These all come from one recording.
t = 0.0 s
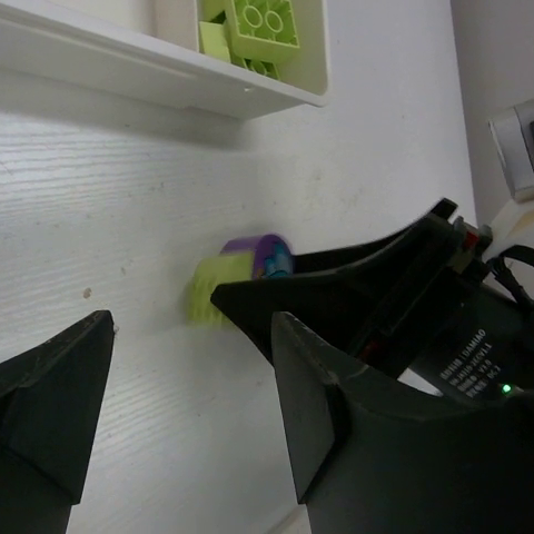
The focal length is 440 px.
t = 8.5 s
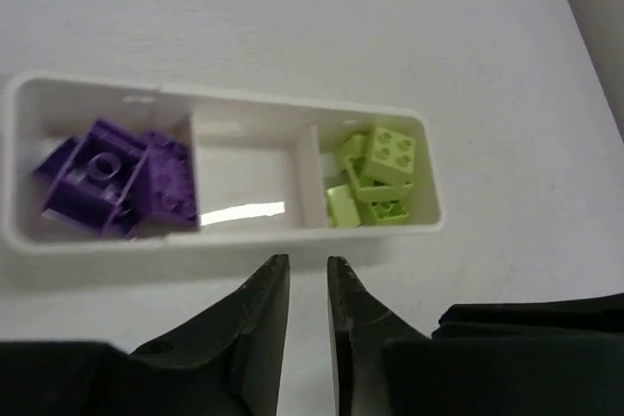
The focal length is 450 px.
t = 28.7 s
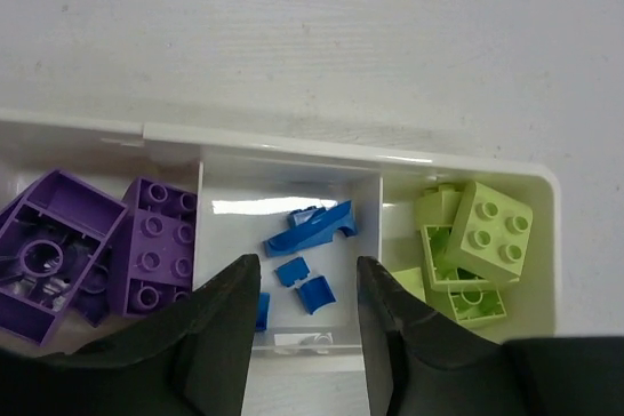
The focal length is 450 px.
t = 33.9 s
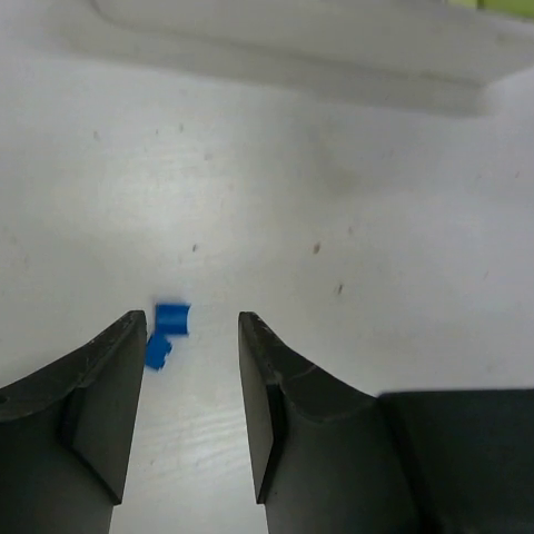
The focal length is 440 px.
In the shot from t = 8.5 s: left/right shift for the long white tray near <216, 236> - Left by 5.9 centimeters.
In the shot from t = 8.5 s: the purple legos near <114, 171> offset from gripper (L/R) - Left by 10.9 centimeters.
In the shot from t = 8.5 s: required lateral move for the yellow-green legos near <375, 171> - Right.
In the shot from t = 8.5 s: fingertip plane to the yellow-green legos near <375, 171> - 14.9 centimeters.
